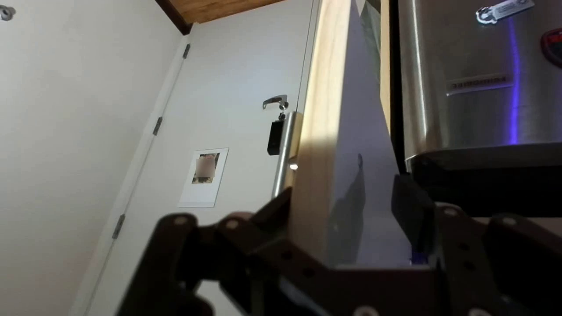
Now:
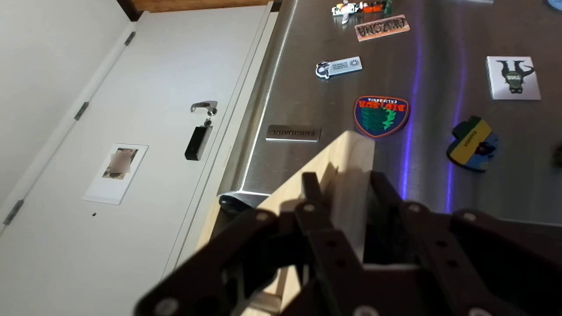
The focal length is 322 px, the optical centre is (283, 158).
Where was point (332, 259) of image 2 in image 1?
on the gripper
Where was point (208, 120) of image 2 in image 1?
[282, 114]
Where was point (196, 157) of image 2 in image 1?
[278, 151]
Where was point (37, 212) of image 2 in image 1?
[139, 224]
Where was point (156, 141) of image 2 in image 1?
[235, 142]
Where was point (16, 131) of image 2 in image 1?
[108, 152]
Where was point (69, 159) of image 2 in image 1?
[157, 172]
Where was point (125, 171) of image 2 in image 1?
[212, 175]
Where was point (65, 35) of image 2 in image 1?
[133, 57]
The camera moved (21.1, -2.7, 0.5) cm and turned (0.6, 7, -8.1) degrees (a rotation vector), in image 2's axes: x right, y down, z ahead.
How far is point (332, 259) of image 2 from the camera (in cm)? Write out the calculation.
Match in image 1: it moves with the camera, so can't triangulate
Depth ≈ 9.0 cm
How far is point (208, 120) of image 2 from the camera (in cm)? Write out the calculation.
Match in image 1: (282, 114)
Lens distortion: small
Corrected for the turn = (282, 114) rotated by (-0.6, -7, 8.1) degrees = (249, 115)
Disparity in x = 249 - 208 = 41 px
Pixels from centre = 249 - 283 = -34 px
Depth = (focal length * move right - pixels from centre * move ahead) / disparity = (322 * 21.1 - (-34) * 0.5) / 41 = (6794.2 - (-17)) / 41 = 6811.2 / 41 = 166.1 cm
